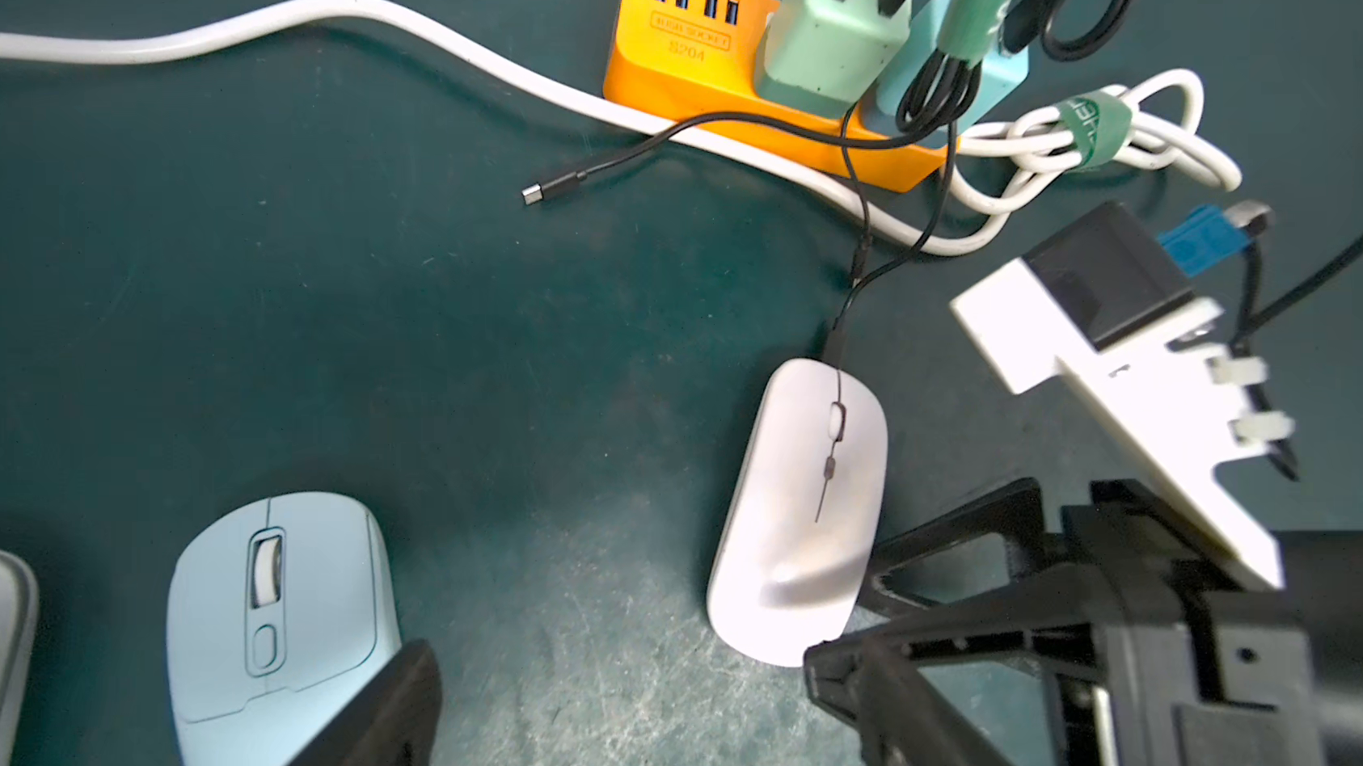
A grasp on the white wireless mouse at [801, 505] requires a jaw opening of about 55 mm.
When the light blue mouse at [272, 631] and the white wireless mouse at [801, 505] are compared by camera distance, the farther is the white wireless mouse.
Looking through the camera, the orange power strip is about 216 mm away.
